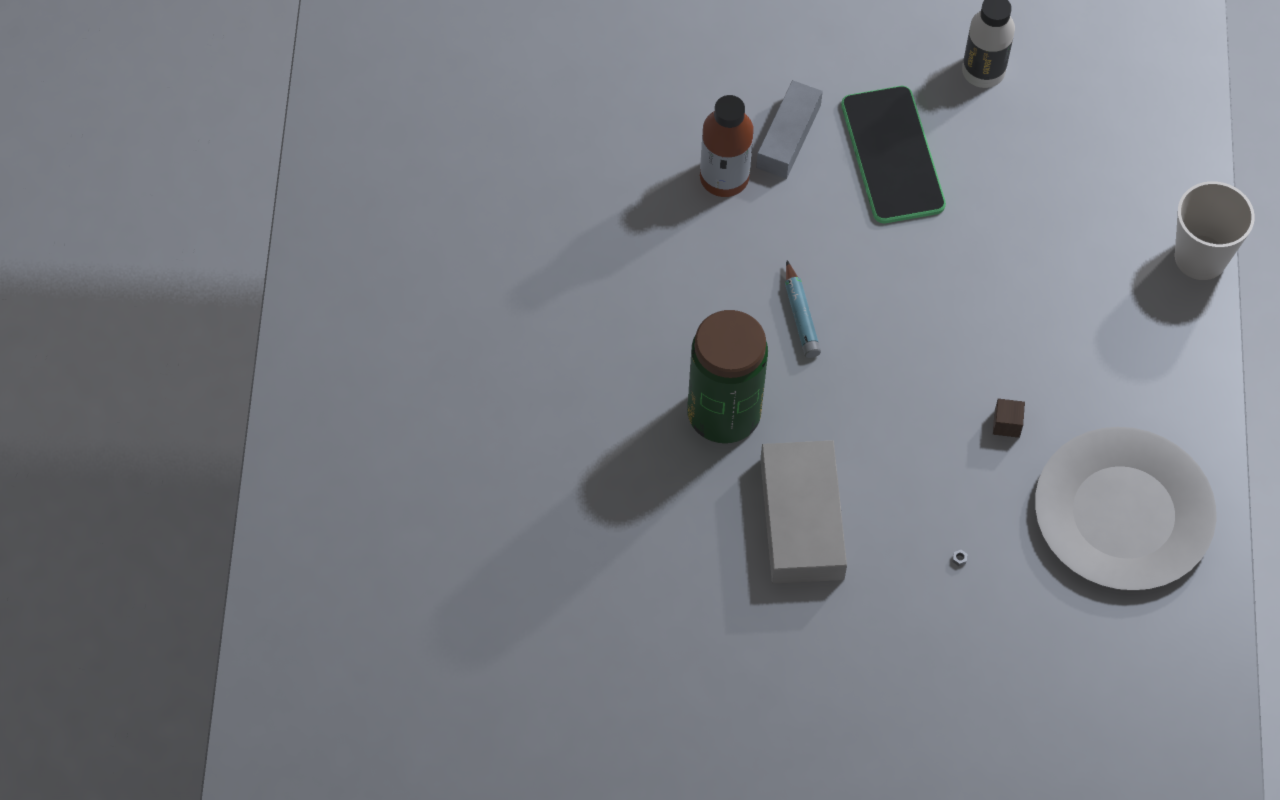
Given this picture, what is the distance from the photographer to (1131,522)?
2.931 metres

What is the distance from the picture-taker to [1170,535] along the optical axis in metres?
2.925

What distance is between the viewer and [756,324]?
286.0 cm

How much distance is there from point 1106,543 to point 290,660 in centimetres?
78.1

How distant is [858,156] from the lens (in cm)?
311.4

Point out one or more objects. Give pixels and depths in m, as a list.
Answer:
- block (1008, 418): 2.955 m
- bottle (726, 148): 3.019 m

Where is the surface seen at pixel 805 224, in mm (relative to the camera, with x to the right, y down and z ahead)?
(167, -177, 3084)

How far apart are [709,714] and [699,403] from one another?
0.298m

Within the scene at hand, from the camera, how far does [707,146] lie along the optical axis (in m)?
3.033

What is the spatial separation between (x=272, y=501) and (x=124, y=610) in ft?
2.965

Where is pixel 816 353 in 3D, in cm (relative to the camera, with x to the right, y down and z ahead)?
(17.3, -4.6, 300.5)

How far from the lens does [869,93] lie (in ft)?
10.333

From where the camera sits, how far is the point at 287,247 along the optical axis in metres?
3.061

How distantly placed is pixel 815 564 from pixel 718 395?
0.183 m

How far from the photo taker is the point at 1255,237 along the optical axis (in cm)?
405.1

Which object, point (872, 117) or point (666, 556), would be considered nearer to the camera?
point (666, 556)

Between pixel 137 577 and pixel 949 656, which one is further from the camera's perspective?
pixel 137 577

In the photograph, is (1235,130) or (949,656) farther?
(1235,130)
